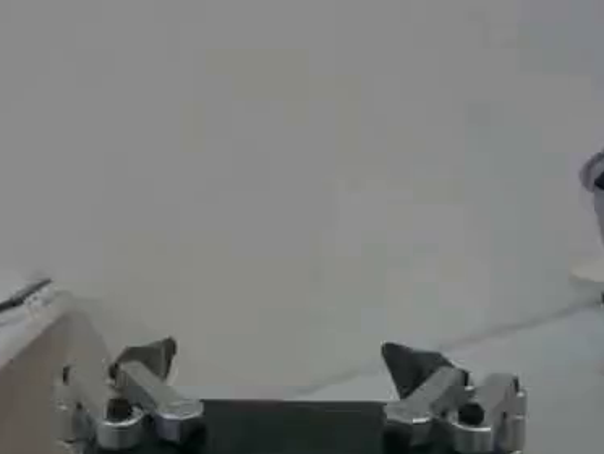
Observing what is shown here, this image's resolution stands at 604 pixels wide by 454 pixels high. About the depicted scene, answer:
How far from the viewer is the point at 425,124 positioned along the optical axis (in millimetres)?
608

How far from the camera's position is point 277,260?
640 mm

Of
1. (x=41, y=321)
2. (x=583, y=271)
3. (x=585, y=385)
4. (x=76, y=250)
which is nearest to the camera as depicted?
(x=583, y=271)

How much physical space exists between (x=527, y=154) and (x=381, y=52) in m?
0.20

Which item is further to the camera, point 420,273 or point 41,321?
point 420,273

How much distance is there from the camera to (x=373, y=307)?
0.65 m

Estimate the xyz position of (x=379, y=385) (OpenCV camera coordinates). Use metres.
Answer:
(0.087, 0.181, 0.626)

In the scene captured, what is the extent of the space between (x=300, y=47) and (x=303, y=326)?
0.33 m

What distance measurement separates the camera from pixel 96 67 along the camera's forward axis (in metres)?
0.59

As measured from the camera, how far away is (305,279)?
64.4 centimetres

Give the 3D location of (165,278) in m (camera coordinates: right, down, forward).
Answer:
(-0.167, 0.062, 0.643)

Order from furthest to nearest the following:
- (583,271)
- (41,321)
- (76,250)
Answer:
(76,250) → (41,321) → (583,271)

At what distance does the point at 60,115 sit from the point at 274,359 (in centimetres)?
39.0

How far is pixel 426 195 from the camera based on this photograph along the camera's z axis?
0.62m

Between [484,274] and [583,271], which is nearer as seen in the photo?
[583,271]

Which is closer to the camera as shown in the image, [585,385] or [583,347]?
[585,385]

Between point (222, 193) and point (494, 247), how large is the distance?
1.052 ft

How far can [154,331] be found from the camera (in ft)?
2.15

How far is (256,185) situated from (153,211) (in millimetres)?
128

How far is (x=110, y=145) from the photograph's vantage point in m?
0.61

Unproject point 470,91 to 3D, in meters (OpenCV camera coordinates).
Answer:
(0.183, -0.148, 0.601)

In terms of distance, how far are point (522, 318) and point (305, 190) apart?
29.7 cm

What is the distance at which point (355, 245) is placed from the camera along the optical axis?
636mm
